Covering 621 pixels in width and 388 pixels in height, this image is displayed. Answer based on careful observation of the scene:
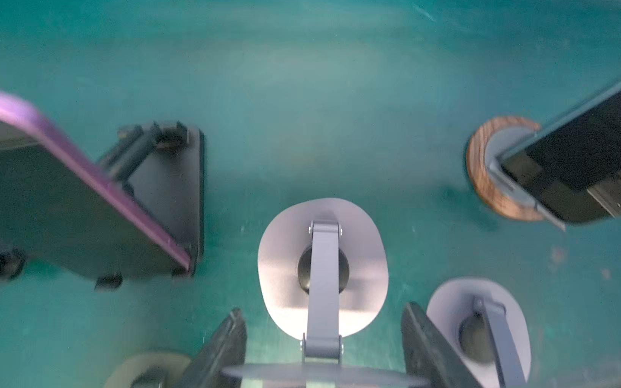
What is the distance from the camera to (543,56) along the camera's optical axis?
25.4 cm

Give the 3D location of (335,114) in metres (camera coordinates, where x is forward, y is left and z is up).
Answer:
(0.242, -0.025, 0.072)

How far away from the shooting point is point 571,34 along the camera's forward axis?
0.849 ft

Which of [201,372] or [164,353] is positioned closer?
[201,372]

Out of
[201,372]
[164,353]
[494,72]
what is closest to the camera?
[201,372]

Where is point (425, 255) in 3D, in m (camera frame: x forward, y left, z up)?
(0.218, -0.099, -0.048)

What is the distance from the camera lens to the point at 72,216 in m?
0.129

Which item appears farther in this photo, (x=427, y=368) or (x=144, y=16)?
(x=144, y=16)

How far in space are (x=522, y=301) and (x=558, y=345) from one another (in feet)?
0.125

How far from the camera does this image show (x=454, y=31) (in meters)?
0.259

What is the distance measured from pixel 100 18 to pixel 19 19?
0.269 ft

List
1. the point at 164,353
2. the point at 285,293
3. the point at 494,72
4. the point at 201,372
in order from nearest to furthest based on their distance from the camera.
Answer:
1. the point at 201,372
2. the point at 285,293
3. the point at 164,353
4. the point at 494,72

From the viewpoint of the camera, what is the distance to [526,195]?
18.7 centimetres

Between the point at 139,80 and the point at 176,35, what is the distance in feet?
0.192

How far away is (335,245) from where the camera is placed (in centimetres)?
14.2

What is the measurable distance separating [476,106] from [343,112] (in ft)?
0.435

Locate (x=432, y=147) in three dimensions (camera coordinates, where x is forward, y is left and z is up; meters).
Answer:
(0.236, -0.116, 0.042)

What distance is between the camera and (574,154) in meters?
0.153

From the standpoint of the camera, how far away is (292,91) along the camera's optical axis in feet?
0.807

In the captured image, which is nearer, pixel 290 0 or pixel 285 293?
pixel 285 293

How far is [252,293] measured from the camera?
213 mm

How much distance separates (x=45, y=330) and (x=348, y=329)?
0.762ft

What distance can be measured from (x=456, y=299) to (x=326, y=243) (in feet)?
0.464
